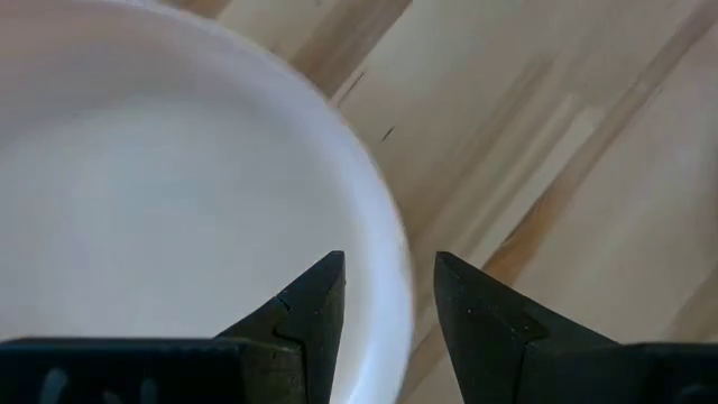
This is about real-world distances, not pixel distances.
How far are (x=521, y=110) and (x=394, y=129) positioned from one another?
0.171 feet

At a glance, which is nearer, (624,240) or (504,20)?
(504,20)

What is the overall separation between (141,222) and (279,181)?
48 mm

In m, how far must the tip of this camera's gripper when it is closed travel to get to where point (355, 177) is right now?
0.036

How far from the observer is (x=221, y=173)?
0.125 m

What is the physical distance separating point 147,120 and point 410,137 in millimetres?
90

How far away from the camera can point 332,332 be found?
0.082 meters

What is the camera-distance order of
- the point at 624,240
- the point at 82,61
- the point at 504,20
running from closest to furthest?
the point at 82,61
the point at 504,20
the point at 624,240

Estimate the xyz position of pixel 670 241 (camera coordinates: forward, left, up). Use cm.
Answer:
(16.4, -14.1, -1.7)

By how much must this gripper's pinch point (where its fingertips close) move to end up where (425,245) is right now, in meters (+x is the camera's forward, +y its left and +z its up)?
(0.033, -0.015, 0.003)

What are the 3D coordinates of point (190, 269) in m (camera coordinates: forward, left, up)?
(0.127, 0.060, -0.023)

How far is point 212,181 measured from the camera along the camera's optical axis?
0.408 ft

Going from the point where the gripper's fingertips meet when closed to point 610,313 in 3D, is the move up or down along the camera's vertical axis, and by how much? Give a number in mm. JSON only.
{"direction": "down", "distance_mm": 30}

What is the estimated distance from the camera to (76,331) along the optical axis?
0.123 metres

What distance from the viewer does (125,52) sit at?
0.366 ft

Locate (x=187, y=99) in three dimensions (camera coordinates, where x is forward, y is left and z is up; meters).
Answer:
(0.119, 0.057, 0.035)

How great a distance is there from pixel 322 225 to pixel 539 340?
0.087 metres

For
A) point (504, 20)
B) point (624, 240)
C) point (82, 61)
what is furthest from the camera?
point (624, 240)

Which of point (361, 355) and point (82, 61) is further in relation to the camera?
point (361, 355)

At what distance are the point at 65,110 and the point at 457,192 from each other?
0.136 m

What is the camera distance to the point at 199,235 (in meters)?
0.126

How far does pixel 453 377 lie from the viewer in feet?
0.502

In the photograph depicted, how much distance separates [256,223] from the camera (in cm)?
12.9

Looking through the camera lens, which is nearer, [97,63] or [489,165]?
[97,63]

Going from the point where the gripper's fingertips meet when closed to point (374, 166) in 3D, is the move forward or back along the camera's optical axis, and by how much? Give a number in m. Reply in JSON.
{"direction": "forward", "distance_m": 0.018}

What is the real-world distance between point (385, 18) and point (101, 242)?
4.88 inches

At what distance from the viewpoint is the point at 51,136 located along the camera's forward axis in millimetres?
114
